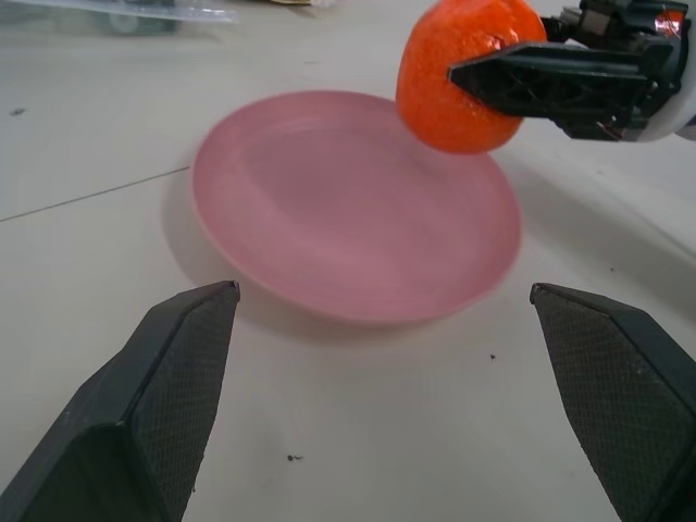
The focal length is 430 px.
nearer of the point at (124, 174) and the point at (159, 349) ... point at (159, 349)
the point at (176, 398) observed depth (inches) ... 3
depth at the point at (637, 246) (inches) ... 12
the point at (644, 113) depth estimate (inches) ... 7
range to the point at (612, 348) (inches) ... 3
